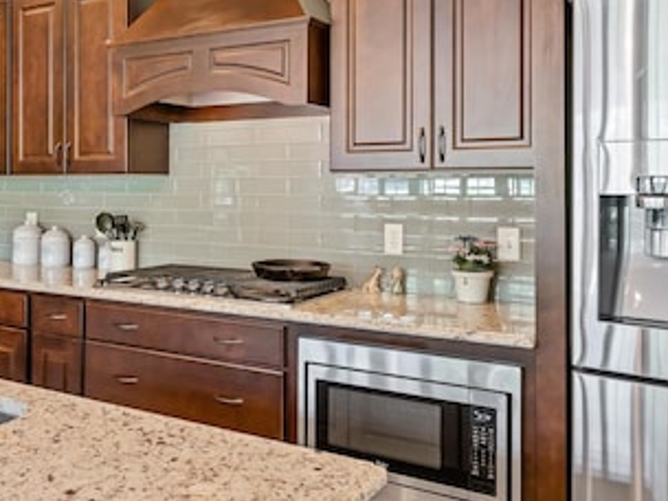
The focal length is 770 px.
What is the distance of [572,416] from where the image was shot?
226 cm

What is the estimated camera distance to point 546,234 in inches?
88.8

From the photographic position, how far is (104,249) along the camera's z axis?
3.72m

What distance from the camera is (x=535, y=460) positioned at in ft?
7.73

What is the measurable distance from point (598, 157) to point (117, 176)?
237 centimetres

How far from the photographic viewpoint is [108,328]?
119 inches

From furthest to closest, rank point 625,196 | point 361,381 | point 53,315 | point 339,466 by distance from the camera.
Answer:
1. point 53,315
2. point 361,381
3. point 625,196
4. point 339,466

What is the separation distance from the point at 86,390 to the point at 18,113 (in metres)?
1.44

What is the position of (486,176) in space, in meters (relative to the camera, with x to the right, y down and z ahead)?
(0.55, -0.28, 2.97)

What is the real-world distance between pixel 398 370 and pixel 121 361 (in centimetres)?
114

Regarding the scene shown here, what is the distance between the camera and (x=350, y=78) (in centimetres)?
279

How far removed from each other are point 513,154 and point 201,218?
157 centimetres

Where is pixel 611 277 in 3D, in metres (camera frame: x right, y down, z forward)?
(0.72, 0.06, 2.17)

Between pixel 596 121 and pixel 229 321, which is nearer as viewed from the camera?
pixel 596 121

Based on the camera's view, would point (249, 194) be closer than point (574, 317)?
No

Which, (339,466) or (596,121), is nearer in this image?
(339,466)

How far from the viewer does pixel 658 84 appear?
81.4 inches

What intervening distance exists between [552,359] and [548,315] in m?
0.12

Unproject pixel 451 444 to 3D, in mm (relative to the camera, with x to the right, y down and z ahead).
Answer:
(345, 590, 2505)

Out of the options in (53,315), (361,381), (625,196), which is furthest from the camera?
(53,315)

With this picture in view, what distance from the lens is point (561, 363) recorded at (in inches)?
89.3

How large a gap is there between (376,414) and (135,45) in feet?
5.82

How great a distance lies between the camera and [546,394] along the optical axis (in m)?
2.30
